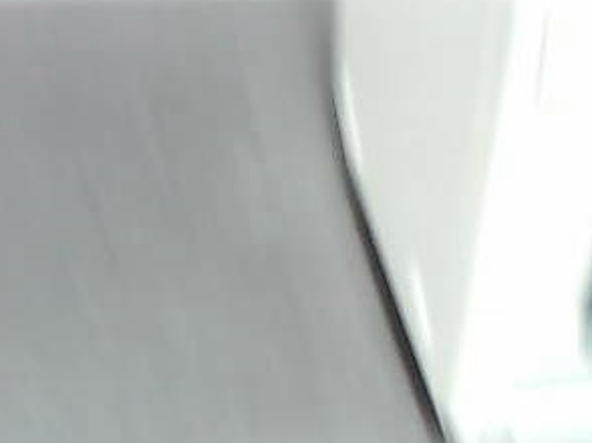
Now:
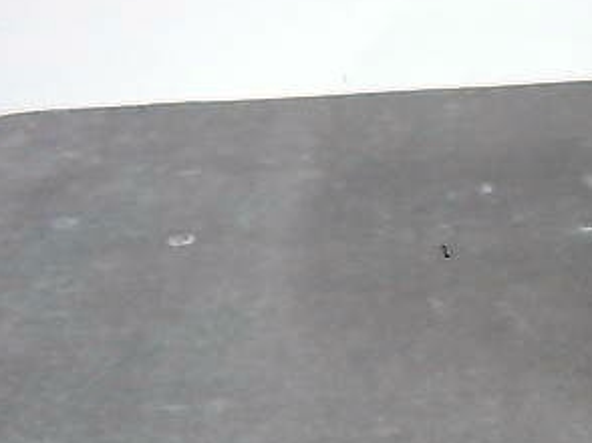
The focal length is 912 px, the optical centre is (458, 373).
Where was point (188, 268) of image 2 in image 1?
out of view
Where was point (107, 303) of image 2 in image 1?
out of view
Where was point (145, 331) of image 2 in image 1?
out of view
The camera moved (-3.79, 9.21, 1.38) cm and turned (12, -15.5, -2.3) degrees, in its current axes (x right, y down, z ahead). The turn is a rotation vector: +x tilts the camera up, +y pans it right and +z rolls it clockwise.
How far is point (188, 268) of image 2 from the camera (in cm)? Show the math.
Same point in image 1: out of view, so can't triangulate
Estimated depth ≈ 46.9 cm
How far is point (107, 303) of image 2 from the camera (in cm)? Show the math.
Same point in image 1: out of view, so can't triangulate
Estimated depth ≈ 44.3 cm
